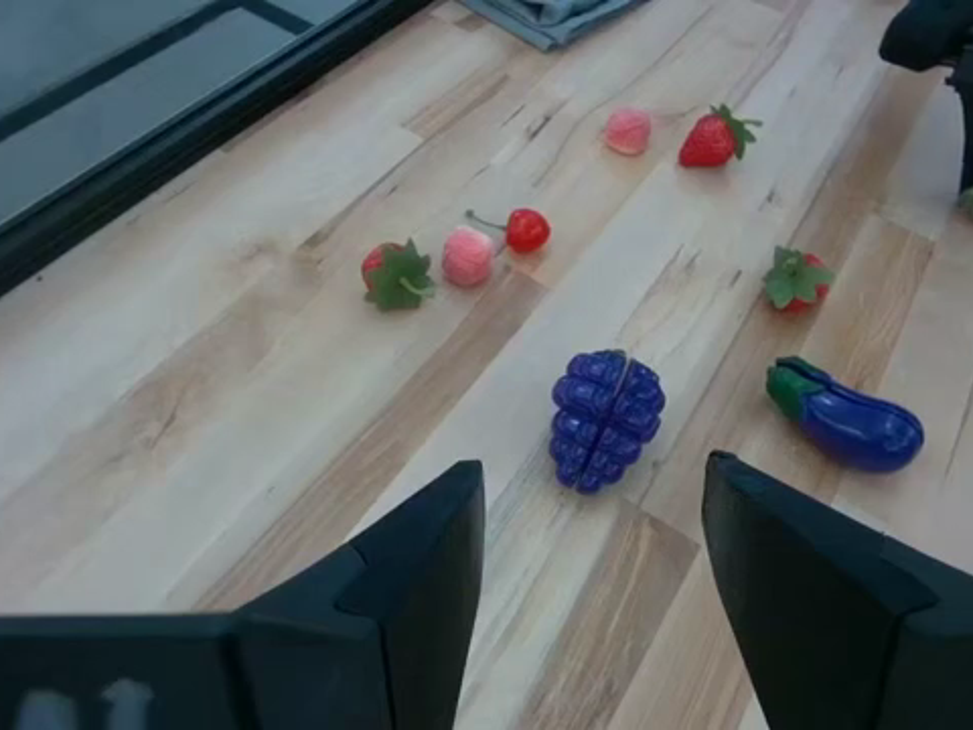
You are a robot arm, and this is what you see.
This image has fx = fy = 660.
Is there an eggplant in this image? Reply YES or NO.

YES

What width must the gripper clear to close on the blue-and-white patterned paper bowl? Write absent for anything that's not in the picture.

absent

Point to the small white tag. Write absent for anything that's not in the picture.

absent

